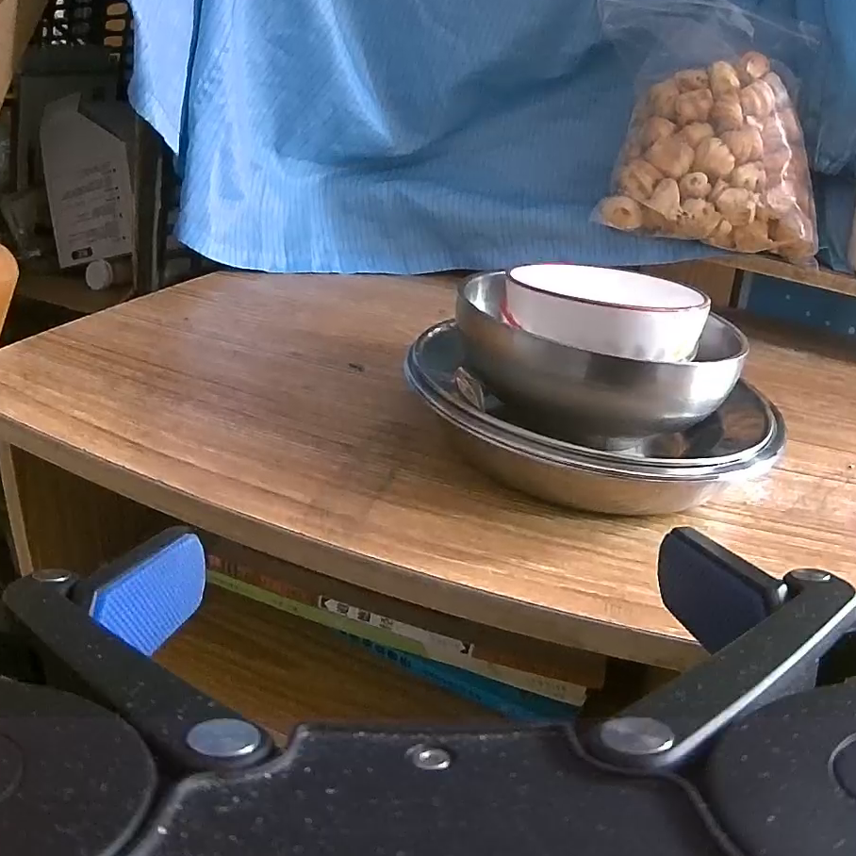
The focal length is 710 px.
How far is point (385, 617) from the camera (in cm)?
24.2
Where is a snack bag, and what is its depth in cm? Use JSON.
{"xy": [708, 167], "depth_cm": 46.2}
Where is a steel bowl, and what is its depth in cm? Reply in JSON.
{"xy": [577, 397], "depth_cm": 25.8}
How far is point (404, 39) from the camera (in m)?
0.532
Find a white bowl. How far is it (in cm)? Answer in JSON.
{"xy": [609, 312], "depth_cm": 26.5}
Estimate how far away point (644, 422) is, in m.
0.259
